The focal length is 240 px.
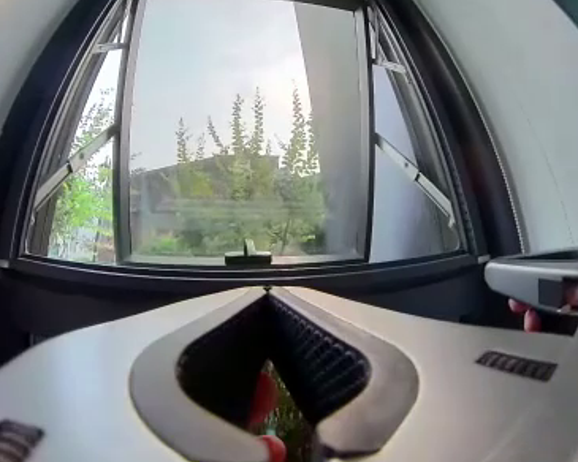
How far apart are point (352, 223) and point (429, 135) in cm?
34.1

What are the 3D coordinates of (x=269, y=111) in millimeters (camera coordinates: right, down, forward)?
(-48, -307, 562)

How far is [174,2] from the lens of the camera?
16.34 inches

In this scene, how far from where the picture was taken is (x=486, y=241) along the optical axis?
0.334m

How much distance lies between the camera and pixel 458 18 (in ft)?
0.995

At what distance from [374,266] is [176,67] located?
626 mm

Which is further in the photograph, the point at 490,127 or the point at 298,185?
the point at 298,185

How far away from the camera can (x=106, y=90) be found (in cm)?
39.9

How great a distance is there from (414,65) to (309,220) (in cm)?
45.9

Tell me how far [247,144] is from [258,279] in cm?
42.1

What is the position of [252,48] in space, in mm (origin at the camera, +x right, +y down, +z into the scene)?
(-93, -476, 503)

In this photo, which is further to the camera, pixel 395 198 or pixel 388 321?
pixel 395 198

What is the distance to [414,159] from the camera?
49.1 centimetres

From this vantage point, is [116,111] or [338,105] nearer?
[116,111]

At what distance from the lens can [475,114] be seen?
330mm

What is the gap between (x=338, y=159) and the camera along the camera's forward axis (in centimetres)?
64.1

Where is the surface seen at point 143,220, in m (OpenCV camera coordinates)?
(-0.375, -0.013, 0.563)

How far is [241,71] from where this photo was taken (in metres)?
0.516

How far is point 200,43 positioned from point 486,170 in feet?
2.296

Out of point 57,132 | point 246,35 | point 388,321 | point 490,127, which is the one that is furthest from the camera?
point 246,35

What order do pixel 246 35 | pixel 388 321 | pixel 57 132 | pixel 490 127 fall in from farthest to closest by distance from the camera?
pixel 246 35, pixel 490 127, pixel 57 132, pixel 388 321

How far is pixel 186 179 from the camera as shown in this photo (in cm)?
56.1

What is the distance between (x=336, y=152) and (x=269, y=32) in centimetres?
38.9
